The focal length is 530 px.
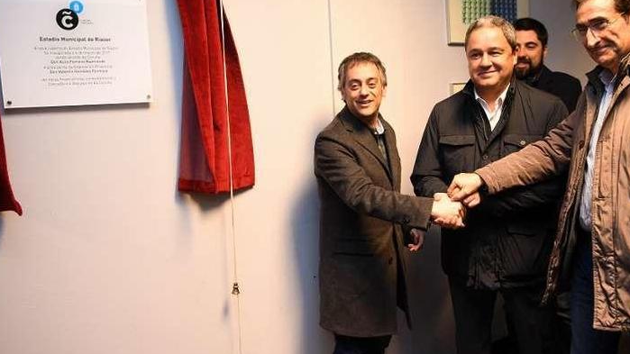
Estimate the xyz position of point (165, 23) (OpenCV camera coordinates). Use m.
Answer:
(-0.50, -0.52, 1.80)

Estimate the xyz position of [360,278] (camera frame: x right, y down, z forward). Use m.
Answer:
(0.16, 0.35, 1.82)

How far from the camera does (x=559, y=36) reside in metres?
2.94

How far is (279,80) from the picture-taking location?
2026 millimetres

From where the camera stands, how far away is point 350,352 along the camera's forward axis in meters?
1.86

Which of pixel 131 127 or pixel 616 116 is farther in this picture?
pixel 131 127

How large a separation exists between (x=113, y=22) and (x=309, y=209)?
97 cm

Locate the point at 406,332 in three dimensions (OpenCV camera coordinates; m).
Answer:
(0.42, 0.72, 2.41)

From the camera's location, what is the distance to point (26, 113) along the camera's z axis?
1637 millimetres

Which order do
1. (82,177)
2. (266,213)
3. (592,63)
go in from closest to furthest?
(82,177), (266,213), (592,63)

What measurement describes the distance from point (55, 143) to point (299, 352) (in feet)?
3.92

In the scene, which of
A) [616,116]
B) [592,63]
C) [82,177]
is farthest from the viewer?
[592,63]

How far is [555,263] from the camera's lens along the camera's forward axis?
1.53 m

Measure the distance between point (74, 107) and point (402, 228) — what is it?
1.21 metres

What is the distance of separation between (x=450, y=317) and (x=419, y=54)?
4.16 feet

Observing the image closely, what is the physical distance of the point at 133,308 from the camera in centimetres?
180

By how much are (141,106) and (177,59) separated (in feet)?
0.67

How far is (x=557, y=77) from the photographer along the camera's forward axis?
2431 mm

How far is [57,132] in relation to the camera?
1.67 meters

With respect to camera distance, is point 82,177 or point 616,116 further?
point 82,177

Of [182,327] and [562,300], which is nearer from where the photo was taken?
[182,327]

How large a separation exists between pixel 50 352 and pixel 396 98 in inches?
63.9

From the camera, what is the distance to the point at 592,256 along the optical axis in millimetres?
1394
